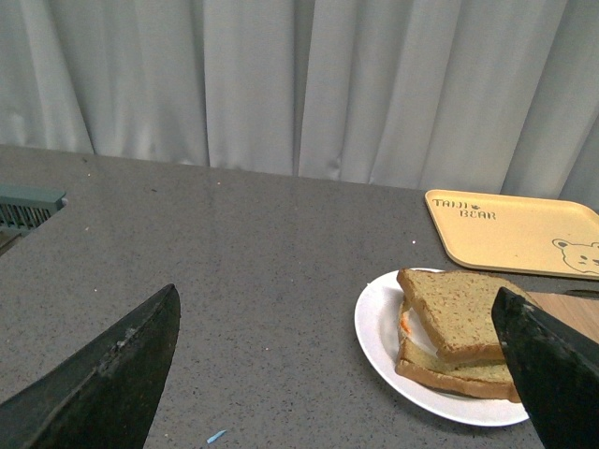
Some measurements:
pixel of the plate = (379, 327)
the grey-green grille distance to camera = 0.62 m
